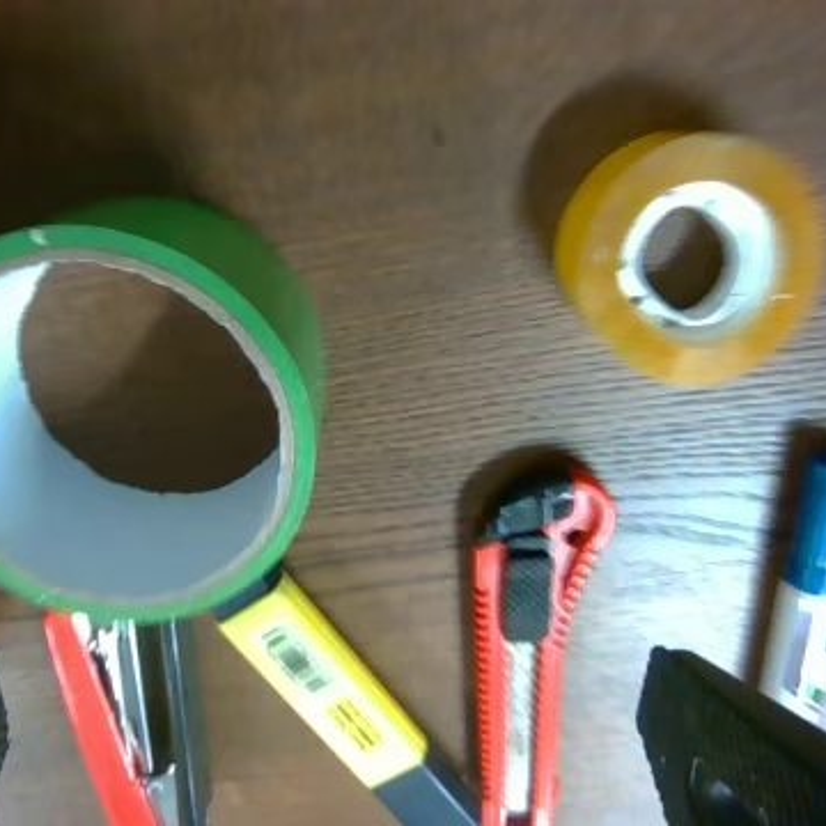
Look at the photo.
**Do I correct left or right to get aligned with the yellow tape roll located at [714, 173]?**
Right

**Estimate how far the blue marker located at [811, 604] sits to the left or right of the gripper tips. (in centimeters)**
Right 13.2 centimeters

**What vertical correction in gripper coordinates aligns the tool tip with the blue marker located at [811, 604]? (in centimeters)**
Down 6.2 centimeters

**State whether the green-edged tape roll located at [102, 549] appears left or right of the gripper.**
Left

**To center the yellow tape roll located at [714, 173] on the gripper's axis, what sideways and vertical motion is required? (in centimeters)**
Right 8.2 centimeters, up 5.2 centimeters

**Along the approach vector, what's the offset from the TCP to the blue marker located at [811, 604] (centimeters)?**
9.2 centimeters

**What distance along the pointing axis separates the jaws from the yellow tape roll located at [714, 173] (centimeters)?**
9.3 centimeters

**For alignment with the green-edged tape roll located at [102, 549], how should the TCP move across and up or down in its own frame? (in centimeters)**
Left 5.6 centimeters, down 3.5 centimeters

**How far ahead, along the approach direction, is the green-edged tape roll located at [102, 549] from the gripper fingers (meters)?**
0.079 meters

